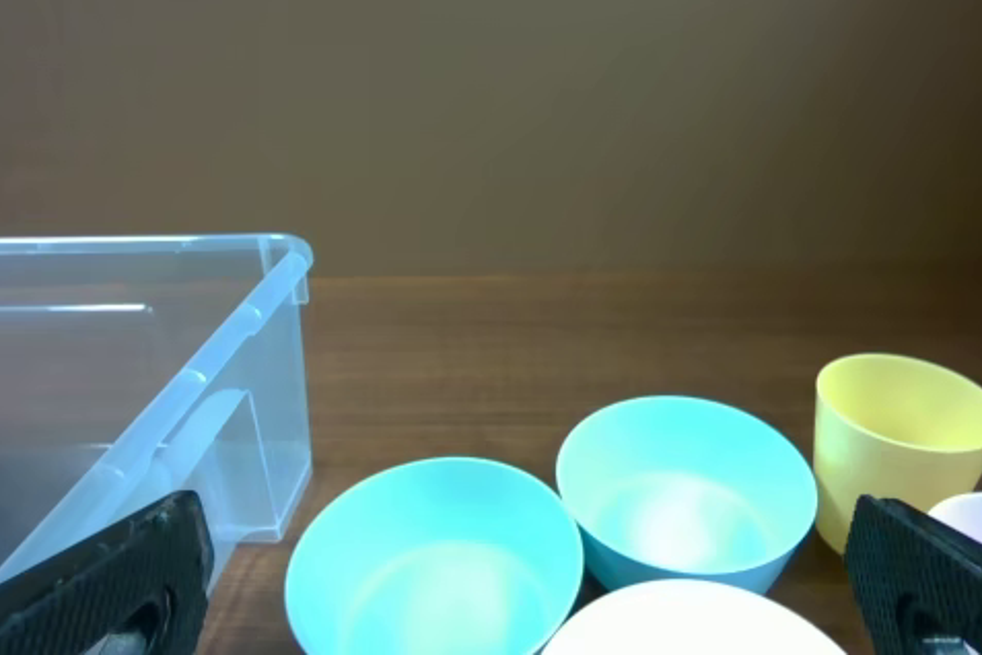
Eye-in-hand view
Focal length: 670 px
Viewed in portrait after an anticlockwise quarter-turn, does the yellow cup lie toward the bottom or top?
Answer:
Top.
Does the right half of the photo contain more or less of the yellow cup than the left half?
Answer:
More.
